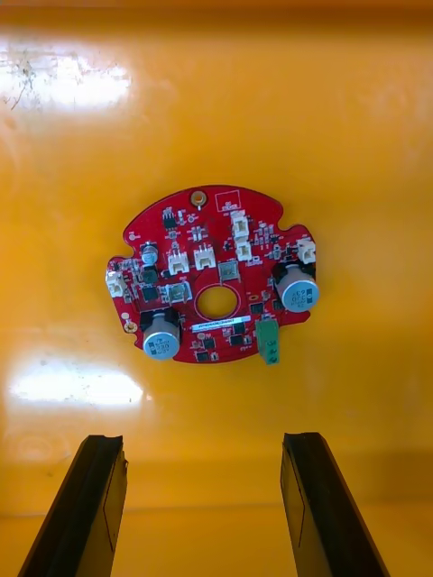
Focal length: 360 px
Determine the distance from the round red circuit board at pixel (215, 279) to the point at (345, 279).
0.065 m.
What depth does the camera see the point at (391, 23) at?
0.131 m.
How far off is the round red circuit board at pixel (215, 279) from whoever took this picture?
0.157 m.
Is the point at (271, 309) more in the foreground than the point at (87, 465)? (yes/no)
No.
